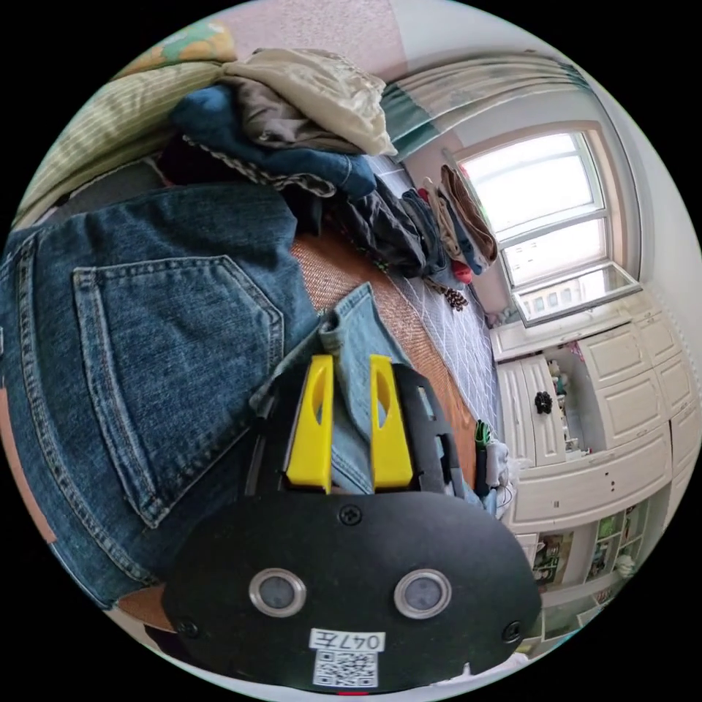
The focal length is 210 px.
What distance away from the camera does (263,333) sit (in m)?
0.206

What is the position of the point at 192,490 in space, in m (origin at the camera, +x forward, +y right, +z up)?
(0.110, -0.127, -0.106)

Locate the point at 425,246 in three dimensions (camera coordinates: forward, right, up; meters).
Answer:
(0.739, 0.295, 0.446)

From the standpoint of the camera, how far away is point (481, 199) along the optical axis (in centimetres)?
188.2

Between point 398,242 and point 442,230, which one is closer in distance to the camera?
point 398,242

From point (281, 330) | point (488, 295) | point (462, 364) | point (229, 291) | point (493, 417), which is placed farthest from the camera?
point (488, 295)

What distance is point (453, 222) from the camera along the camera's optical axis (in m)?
0.671

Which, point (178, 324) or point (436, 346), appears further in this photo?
point (436, 346)

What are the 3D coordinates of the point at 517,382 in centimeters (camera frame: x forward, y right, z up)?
(196.5, 194.1, -31.5)

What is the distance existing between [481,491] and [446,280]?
1.195 meters

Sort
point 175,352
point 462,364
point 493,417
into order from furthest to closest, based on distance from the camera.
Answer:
1. point 493,417
2. point 462,364
3. point 175,352

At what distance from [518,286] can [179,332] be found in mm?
3731

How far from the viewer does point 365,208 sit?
335 millimetres

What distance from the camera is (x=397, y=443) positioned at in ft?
0.238

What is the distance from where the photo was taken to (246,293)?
0.203 m

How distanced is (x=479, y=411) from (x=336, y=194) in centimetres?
157.0

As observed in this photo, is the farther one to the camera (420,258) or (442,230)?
(442,230)

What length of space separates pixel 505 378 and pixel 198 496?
2.818 metres

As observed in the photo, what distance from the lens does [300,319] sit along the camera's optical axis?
248 mm

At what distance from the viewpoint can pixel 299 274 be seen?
0.870 ft

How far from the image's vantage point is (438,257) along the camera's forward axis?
71.3cm

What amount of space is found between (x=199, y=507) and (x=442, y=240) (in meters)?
0.953

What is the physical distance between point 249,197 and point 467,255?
79.1 centimetres
